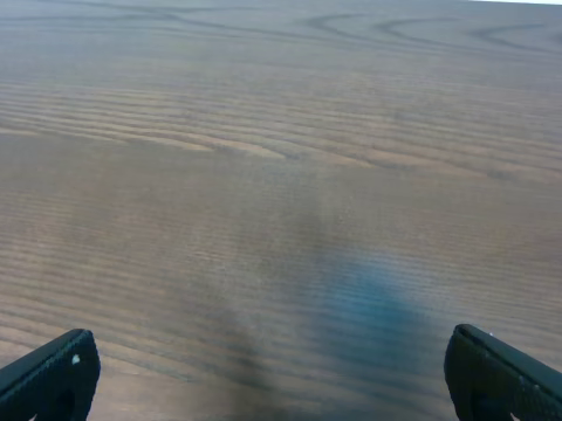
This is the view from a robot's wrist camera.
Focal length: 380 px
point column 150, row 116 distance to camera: 35 cm.
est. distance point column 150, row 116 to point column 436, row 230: 26 cm.
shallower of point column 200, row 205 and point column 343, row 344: Point column 343, row 344.
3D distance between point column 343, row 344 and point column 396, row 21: 42 cm.
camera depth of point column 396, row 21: 48 cm.
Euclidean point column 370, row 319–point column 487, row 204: 14 cm.
